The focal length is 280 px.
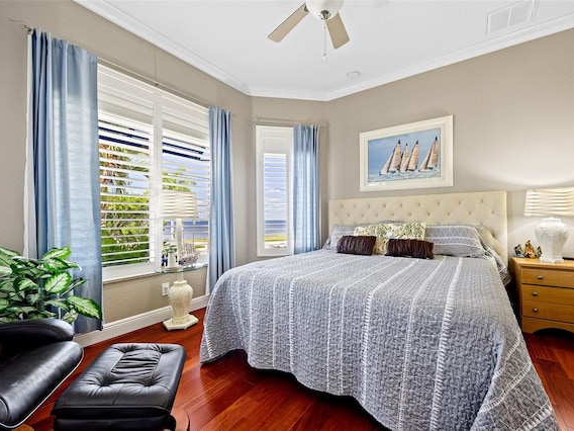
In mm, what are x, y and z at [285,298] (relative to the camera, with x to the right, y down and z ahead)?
(-7, 536, 1789)

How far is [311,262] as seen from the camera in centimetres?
241

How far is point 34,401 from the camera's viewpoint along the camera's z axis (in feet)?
3.63

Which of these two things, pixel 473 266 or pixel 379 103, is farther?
pixel 379 103

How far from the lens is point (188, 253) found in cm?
290

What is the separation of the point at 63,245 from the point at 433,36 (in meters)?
3.94

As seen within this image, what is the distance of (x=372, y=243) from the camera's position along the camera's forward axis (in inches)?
118

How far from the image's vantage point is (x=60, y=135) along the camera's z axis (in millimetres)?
2204

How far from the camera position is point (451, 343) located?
1162mm

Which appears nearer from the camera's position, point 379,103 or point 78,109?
point 78,109

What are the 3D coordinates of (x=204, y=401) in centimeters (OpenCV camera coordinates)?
(-49, 111, 168)

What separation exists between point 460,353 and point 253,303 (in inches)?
49.2

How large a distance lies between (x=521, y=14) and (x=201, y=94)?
3.40m

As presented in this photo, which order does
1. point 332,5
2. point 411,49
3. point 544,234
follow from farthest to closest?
point 411,49
point 544,234
point 332,5

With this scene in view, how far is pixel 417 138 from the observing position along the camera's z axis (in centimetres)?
345

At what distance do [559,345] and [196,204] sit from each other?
135 inches

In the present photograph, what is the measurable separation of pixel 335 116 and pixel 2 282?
3.93 m

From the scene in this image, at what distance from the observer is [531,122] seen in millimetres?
2795

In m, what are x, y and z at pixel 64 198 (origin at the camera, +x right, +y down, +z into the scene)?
(-1.72, -0.13, 2.22)

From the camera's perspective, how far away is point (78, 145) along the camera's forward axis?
231cm

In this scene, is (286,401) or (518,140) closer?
(286,401)

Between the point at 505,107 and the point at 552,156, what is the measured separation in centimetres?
68

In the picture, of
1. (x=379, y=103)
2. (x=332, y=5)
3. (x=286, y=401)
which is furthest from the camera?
(x=379, y=103)
